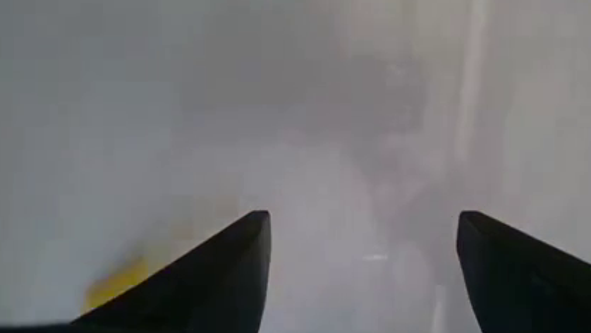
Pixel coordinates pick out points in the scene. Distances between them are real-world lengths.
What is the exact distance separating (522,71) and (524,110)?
16 mm

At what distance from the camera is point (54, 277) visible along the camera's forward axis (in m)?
0.210

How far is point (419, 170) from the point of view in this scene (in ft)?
0.631

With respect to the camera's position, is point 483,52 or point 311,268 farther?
point 311,268

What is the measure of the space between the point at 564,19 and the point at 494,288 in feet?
0.444

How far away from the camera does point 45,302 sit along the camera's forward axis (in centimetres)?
21.3

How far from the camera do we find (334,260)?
8.07 inches

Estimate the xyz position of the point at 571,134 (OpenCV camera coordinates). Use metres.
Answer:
(0.118, -0.014, 0.187)

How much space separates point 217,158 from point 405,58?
0.285 feet

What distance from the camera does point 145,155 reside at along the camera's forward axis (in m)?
0.193

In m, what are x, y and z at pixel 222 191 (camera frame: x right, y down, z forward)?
(-0.031, 0.010, 0.197)

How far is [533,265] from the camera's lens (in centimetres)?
7.6

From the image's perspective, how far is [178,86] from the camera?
0.606ft

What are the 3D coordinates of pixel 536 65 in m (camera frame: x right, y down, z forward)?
(0.098, -0.041, 0.179)

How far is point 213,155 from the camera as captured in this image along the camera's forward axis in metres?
0.193

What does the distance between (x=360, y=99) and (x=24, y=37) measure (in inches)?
5.20

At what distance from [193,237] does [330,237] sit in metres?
0.060

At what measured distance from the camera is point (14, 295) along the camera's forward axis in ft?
0.697

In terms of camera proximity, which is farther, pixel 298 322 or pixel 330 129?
pixel 298 322

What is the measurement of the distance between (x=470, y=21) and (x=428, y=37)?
1.8 cm

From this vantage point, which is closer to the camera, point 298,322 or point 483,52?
point 483,52
